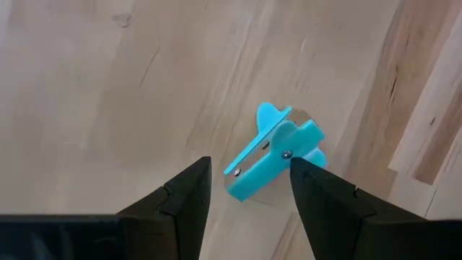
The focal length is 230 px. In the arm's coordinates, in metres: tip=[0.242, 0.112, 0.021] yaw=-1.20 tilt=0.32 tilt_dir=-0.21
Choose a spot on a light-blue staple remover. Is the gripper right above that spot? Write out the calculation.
Light-blue staple remover: pixel (274, 151)
Where the gripper would land: (253, 171)
Gap right in the image ≈ 0.010 m
Gap up in the image ≈ 0.010 m
Image right, in the arm's axes = (cos(yaw), sin(yaw)) = (cos(-1.20), sin(-1.20)) = (0.362, -0.932)
Image up, in the arm's axes = (-sin(yaw), cos(yaw)) = (0.932, 0.362)
Move = gap right · image right + gap up · image up = 0.010 · (0.362, -0.932) + 0.010 · (0.932, 0.362) = (0.013, -0.006) m
Target = tip + move = (0.242, 0.112) + (0.013, -0.006) = (0.255, 0.106) m
Length of the move = √(0.013² + (-0.006)²) = 0.014 m
Lined up (within 0.02 m)? 0.014 < 0.02, so yes
